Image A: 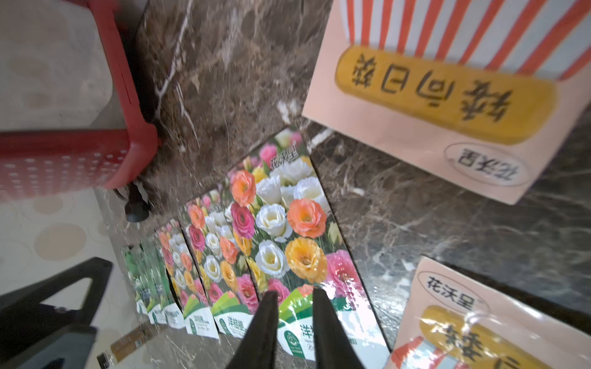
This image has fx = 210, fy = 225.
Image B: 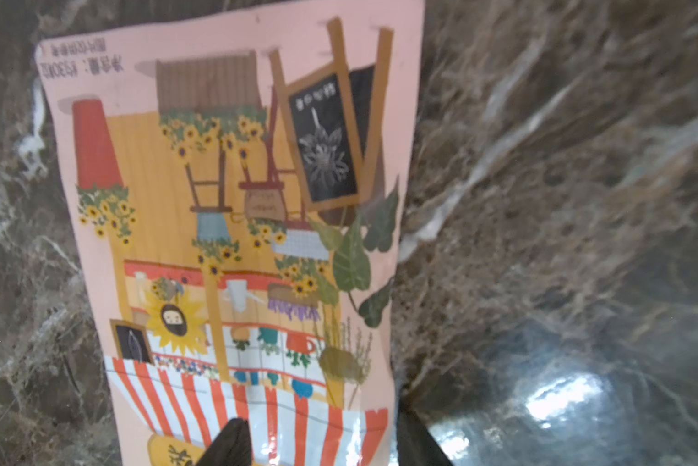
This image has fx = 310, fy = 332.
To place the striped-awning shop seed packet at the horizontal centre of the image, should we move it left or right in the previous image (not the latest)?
Left
